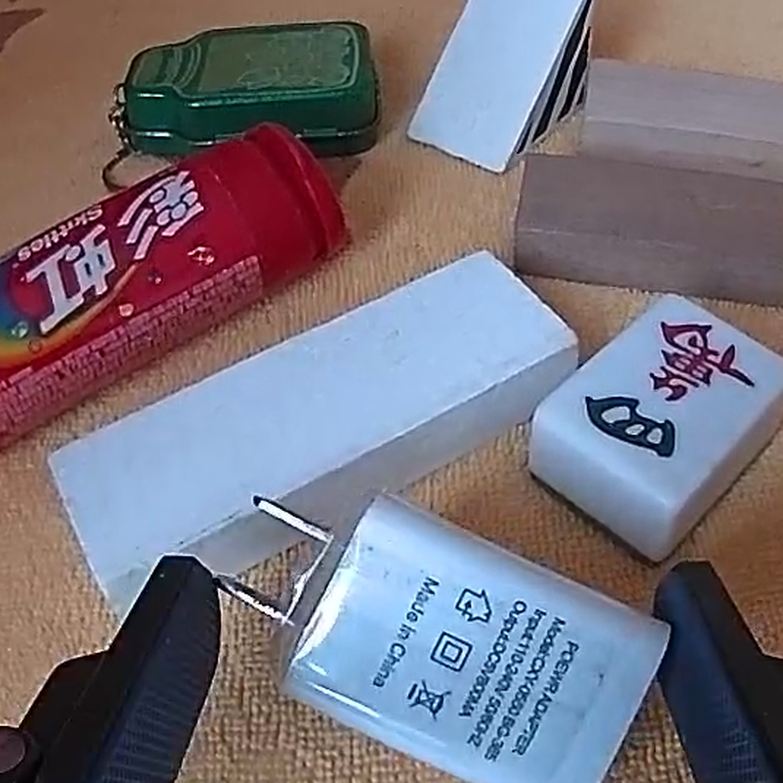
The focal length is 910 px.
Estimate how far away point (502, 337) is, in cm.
15.6
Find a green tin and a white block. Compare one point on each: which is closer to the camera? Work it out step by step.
Green tin: at (311, 76), depth ≈ 21.2 cm
White block: at (343, 413), depth ≈ 14.6 cm
Depths: 14.6 < 21.2
Answer: white block
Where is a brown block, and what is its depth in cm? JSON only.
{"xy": [603, 223], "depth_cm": 17.9}
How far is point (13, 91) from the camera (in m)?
0.26
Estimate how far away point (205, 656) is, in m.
0.11
